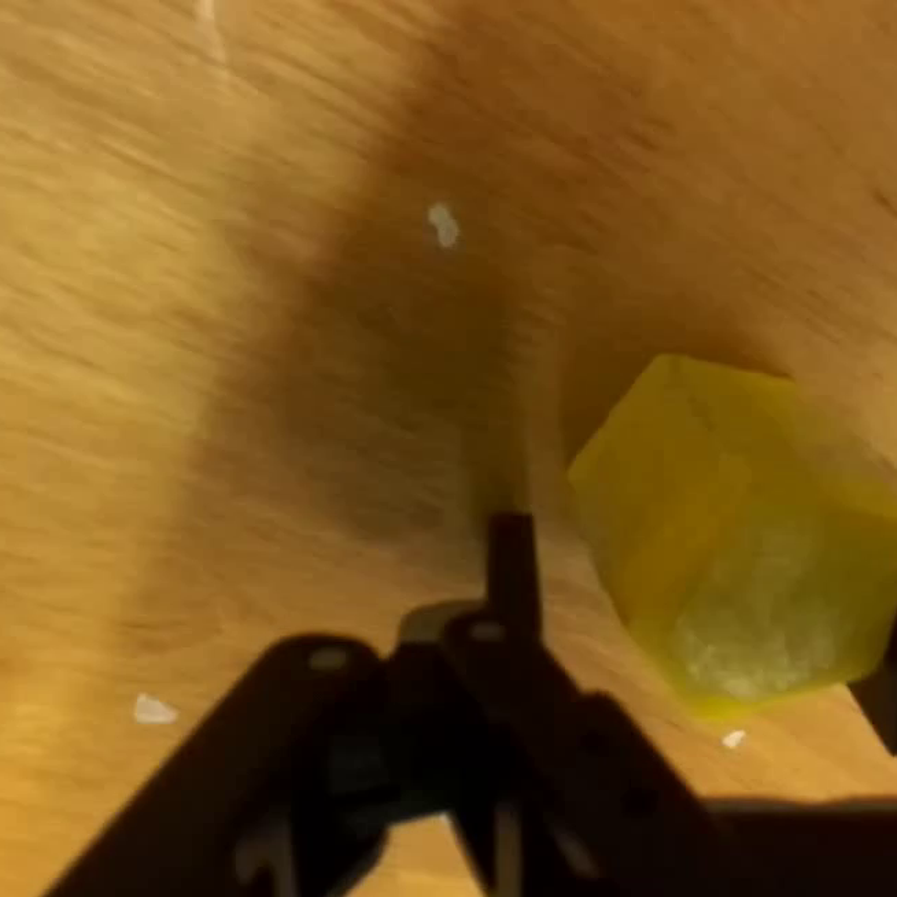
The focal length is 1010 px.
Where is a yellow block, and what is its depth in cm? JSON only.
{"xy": [757, 535], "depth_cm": 11.5}
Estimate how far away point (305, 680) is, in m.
0.111
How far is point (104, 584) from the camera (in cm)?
16.5
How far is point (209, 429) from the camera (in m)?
0.154
